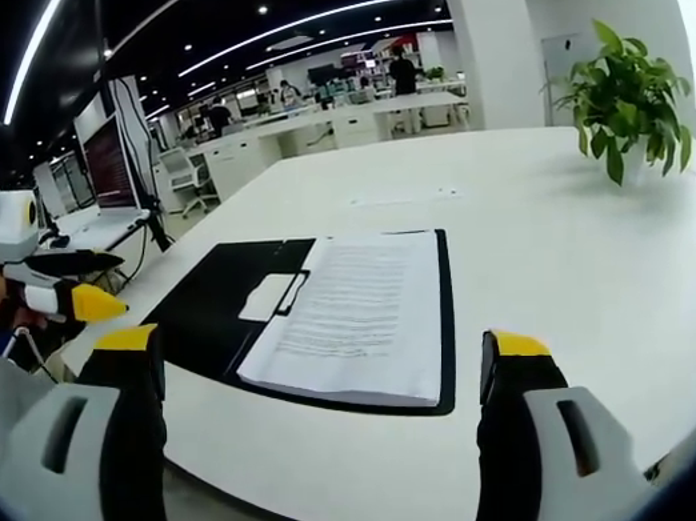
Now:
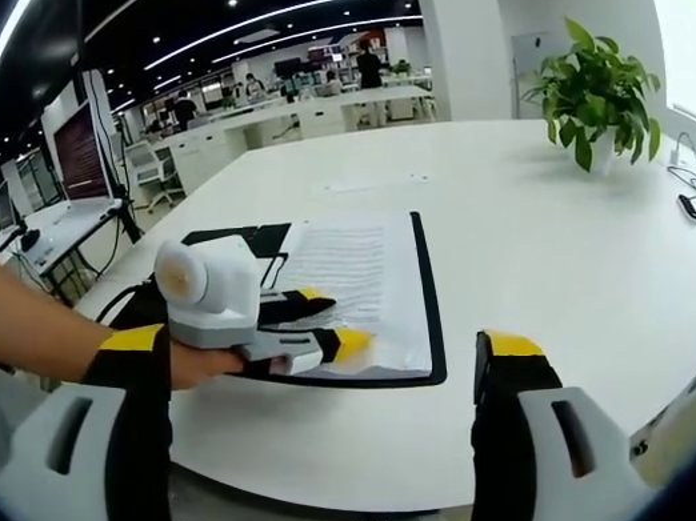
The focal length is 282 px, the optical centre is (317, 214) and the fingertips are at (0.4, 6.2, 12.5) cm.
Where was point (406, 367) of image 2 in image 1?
[415, 394]
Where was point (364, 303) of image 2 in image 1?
[380, 326]
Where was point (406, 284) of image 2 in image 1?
[424, 307]
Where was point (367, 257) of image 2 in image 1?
[387, 277]
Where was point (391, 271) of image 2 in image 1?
[410, 292]
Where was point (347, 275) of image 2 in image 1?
[366, 295]
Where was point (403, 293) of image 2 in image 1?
[420, 317]
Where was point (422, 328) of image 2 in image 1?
[435, 355]
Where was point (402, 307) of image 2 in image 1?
[417, 331]
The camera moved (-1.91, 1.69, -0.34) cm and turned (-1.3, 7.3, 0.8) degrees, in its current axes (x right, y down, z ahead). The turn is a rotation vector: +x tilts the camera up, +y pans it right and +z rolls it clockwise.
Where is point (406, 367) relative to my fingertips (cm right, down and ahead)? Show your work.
Match in image 1: (415, 394)
Lens distortion: too large to triangulate
Depth by eye ≈ 21.9 cm
Right of the camera ≈ 8.0 cm
Down from the camera ≈ 13.8 cm
From the fingertips = (right, down, depth) - fingertips = (8.0, 13.8, 21.9) - (0.4, 6.2, 12.5) = (7.6, 7.6, 9.4) cm
Between the fingers? no
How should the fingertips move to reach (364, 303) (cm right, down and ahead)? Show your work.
Match in image 1: (380, 326)
Lens distortion: too large to triangulate
Depth by eye ≈ 30.7 cm
Right of the camera ≈ 5.3 cm
Down from the camera ≈ 10.1 cm
From the fingertips = (right, down, depth) - fingertips = (5.3, 10.1, 30.7) - (0.4, 6.2, 12.5) = (4.9, 3.9, 18.2) cm
Between the fingers? no
